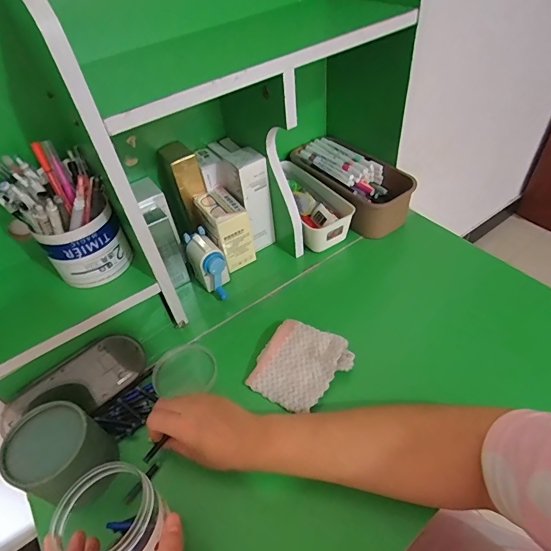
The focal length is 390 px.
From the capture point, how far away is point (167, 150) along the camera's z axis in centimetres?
57.9

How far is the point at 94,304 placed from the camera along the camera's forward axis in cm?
58.1

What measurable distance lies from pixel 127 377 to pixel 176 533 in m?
0.22

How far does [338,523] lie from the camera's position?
0.44 m

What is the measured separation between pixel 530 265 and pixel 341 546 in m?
1.61

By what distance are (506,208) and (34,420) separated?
1754 mm

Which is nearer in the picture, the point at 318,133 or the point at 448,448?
the point at 448,448

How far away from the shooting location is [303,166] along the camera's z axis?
70.8 cm

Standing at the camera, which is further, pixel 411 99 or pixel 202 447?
pixel 411 99

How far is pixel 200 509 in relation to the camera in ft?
1.42

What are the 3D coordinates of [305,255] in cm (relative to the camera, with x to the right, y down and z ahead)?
(5.0, -3.3, 65.2)

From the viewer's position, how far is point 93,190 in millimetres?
438

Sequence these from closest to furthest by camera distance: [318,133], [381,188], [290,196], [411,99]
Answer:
1. [290,196]
2. [381,188]
3. [318,133]
4. [411,99]

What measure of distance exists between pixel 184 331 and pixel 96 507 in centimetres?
24.0

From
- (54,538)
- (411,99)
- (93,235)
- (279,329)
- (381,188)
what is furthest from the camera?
(411,99)

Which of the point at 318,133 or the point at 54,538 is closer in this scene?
the point at 54,538

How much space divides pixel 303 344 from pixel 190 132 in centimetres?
38.1

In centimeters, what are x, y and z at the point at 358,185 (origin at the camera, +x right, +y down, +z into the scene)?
(14.6, -15.8, 67.9)

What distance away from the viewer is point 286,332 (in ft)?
1.70

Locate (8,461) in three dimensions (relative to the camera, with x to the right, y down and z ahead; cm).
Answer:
(-26.0, 18.1, 37.5)

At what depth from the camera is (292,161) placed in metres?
0.73

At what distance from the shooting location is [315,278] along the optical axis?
734mm

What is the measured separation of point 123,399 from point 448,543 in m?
0.45
